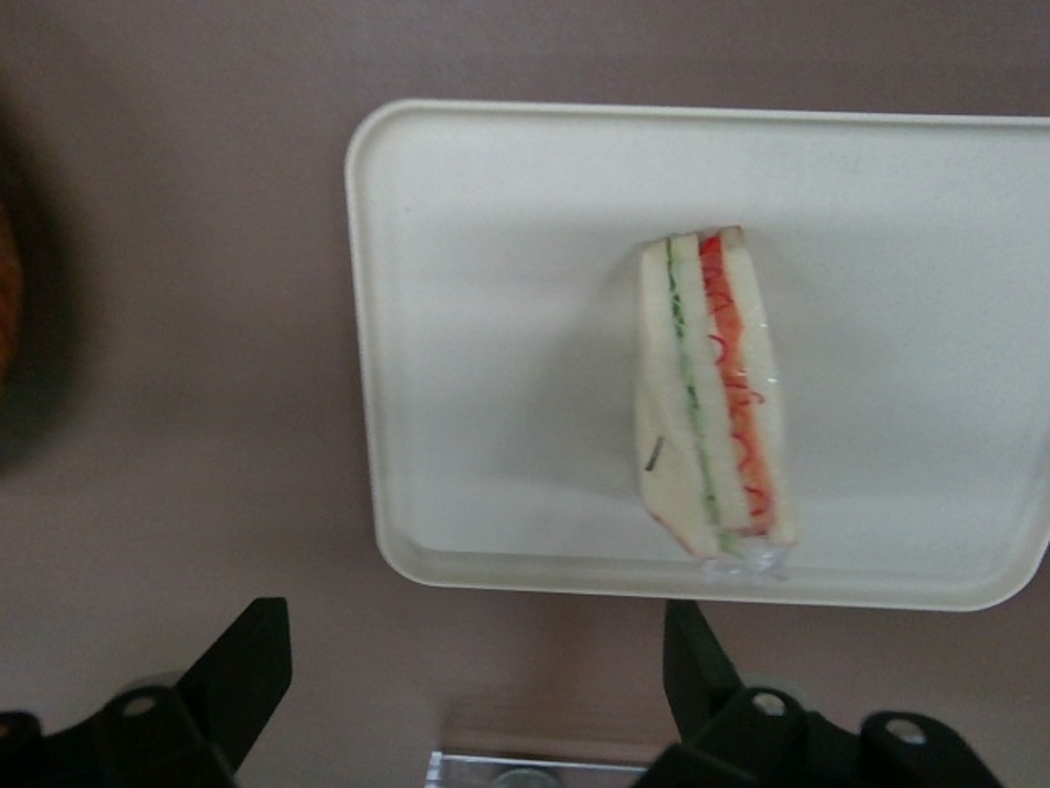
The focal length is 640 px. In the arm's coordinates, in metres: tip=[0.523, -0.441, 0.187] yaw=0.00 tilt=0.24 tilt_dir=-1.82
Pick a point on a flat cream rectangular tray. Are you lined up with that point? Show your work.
Flat cream rectangular tray: pixel (474, 329)
Spot straight below the gripper: (524, 366)
Offset right in the picture: about -0.025 m
Offset up in the picture: about 0.020 m
Picture right, in the arm's axes = (cos(yaw), sin(yaw)) = (cos(0.00), sin(0.00)) = (1.000, 0.000)
Picture up, in the arm's axes = (-sin(yaw), cos(yaw)) = (0.000, 1.000)
Move = offset right * picture right + offset up * picture up = -0.025 * (1.000, 0.000) + 0.020 * (0.000, 1.000) = (-0.025, 0.020) m
Target = tip + move = (0.523, -0.441) + (-0.025, 0.020) = (0.498, -0.421) m
Distance to move = sqrt((-0.025)^2 + 0.020^2) = 0.032 m
Lined up (within 0.02 m)? 0.032 >= 0.02, so no
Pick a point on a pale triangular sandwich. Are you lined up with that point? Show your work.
Pale triangular sandwich: pixel (714, 396)
Spot straight below the gripper: (524, 366)
Offset right in the picture: about 0.080 m
Offset up in the picture: about 0.016 m (measured in the arm's xy plane; from this camera angle, the point appears below the landing spot)
Picture right, in the arm's axes = (cos(yaw), sin(yaw)) = (cos(0.00), sin(0.00)) = (1.000, 0.000)
Picture up, in the arm's axes = (-sin(yaw), cos(yaw)) = (0.000, 1.000)
Move = offset right * picture right + offset up * picture up = 0.080 * (1.000, 0.000) + 0.016 * (0.000, 1.000) = (0.080, 0.016) m
Target = tip + move = (0.523, -0.441) + (0.080, 0.016) = (0.603, -0.425) m
Distance to move = sqrt(0.080^2 + 0.016^2) = 0.082 m
Lined up (within 0.02 m)? 0.082 >= 0.02, so no
